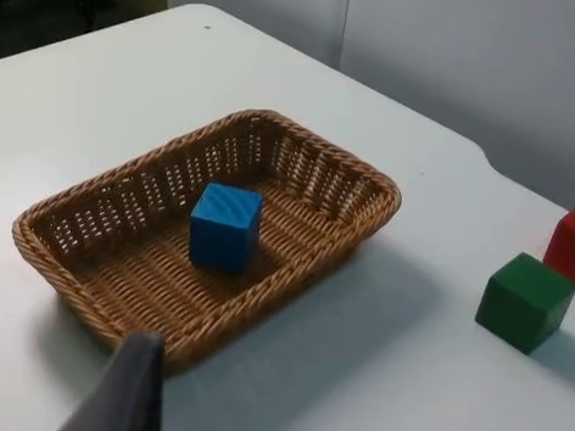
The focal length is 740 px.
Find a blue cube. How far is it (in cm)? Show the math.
Location: (227, 213)
Edge pixels: (216, 268), (232, 187)
Apparent size = √((232 - 216)² + (268 - 187)²) = 83 px
Physical size ≈ 7.0 cm
Depth = focal length × physical size / apparent size = 740 × 7.0 / 83 = 62.4 cm
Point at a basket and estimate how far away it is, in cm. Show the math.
Location: (105, 239)
Edge pixels: (160, 147), (270, 312)
Apparent size = √((270 - 160)² + (312 - 147)²) = 198 px
Physical size ≈ 17.9 cm
Depth = focal length × physical size / apparent size = 740 × 17.9 / 198 = 66.9 cm
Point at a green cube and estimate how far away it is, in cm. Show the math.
Location: (525, 300)
Edge pixels: (502, 339), (546, 266)
Apparent size = √((546 - 502)² + (339 - 266)²) = 85 px
Physical size ≈ 6.7 cm
Depth = focal length × physical size / apparent size = 740 × 6.7 / 85 = 58.3 cm
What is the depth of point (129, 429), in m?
0.086
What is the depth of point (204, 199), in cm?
62.4
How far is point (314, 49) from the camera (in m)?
1.046
